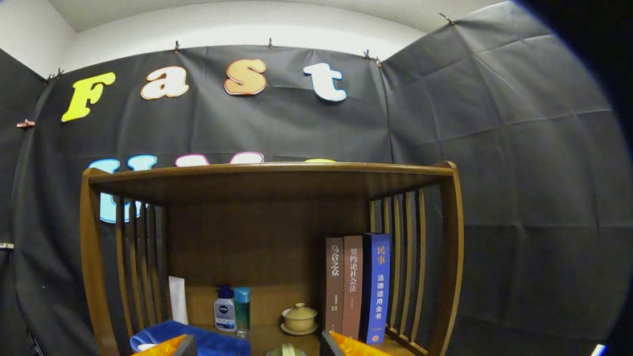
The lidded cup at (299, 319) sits 496 mm from the camera.
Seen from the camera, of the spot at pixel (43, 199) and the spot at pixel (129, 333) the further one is the spot at pixel (43, 199).
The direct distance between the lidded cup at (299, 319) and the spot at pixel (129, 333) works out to 359 mm.
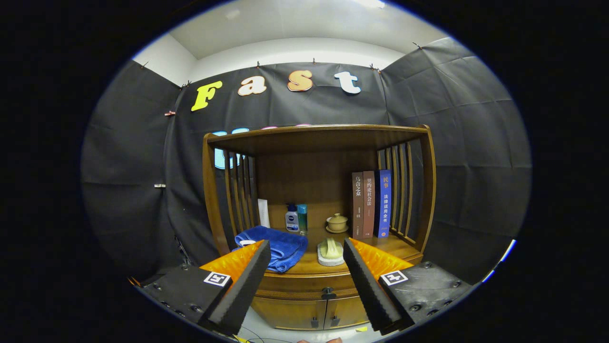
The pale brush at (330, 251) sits 357 mm from the camera.
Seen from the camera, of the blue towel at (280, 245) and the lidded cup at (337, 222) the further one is the lidded cup.
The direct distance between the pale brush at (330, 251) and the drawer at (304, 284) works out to 126 mm.
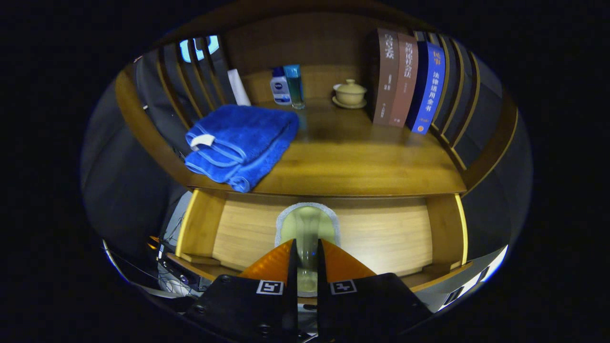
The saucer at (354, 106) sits 325 mm from the camera.
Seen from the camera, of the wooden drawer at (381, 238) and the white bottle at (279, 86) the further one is the white bottle.
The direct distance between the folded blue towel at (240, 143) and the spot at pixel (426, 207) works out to 404 mm.
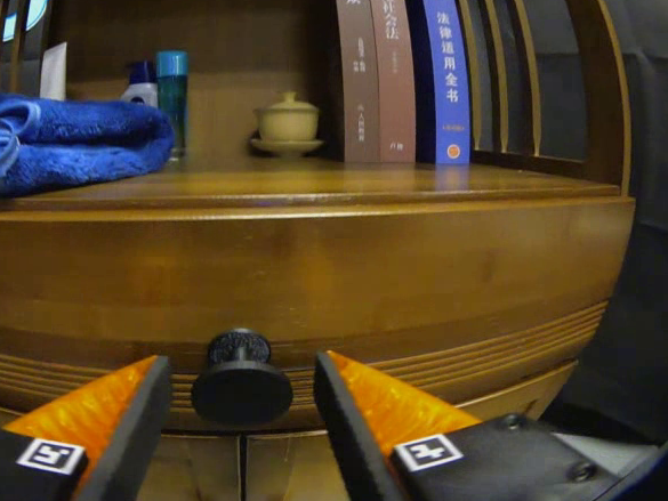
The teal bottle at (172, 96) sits 341 mm from the camera.
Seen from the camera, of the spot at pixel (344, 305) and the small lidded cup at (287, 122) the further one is the small lidded cup at (287, 122).
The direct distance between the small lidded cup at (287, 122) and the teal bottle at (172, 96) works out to 130 mm.
